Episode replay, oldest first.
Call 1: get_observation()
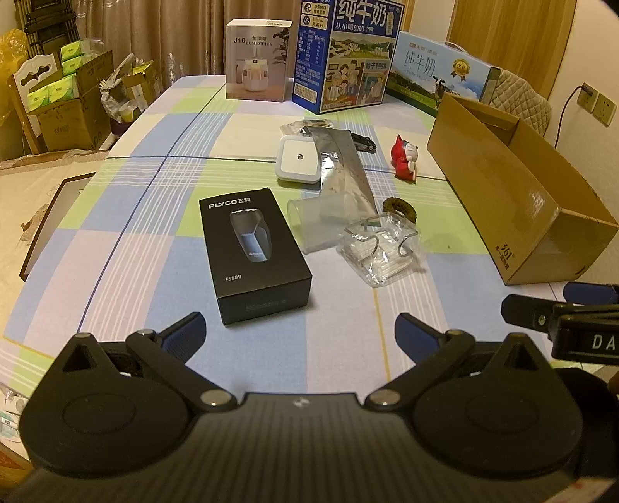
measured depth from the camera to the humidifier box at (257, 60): 52 centimeters
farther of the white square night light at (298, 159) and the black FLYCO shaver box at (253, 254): The white square night light
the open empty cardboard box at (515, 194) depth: 28 centimeters
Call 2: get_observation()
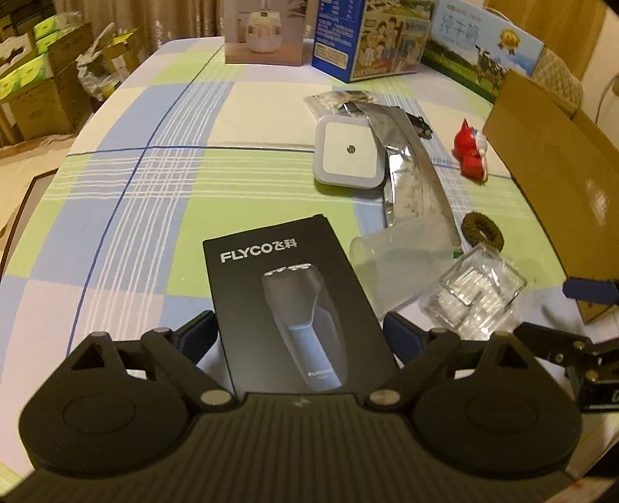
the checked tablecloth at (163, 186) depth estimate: 25 centimeters
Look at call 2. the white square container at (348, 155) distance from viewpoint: 24 centimeters
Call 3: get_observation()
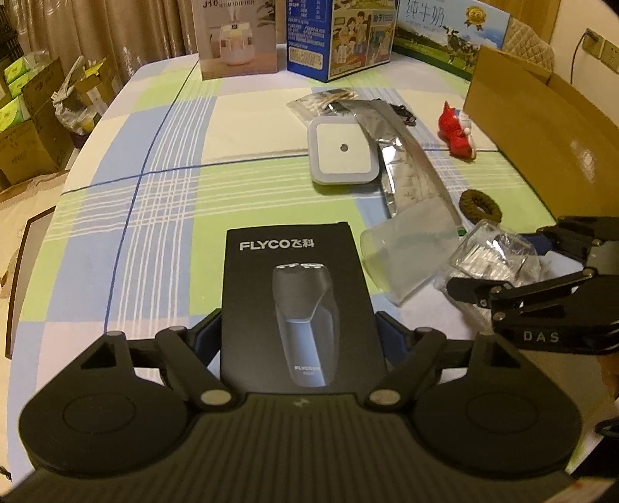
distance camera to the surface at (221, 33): 36 centimeters
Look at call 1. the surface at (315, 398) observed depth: 6 centimeters
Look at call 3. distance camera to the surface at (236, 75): 43 centimeters
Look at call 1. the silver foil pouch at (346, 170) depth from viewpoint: 36 centimeters
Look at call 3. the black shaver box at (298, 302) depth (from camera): 14 centimeters
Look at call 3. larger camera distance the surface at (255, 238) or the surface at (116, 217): The surface at (116, 217)
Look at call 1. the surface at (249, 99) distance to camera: 59 centimeters
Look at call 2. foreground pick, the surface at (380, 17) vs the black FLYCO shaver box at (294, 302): The black FLYCO shaver box at (294, 302)
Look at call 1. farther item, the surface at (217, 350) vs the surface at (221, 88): The surface at (221, 88)
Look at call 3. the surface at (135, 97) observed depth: 41 centimeters
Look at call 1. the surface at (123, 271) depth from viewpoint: 27 centimeters
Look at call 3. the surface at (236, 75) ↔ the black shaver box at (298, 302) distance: 45 centimeters
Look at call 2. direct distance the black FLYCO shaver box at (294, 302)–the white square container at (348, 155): 15 centimeters
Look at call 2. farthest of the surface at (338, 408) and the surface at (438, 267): The surface at (438, 267)
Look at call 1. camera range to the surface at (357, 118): 58 centimeters
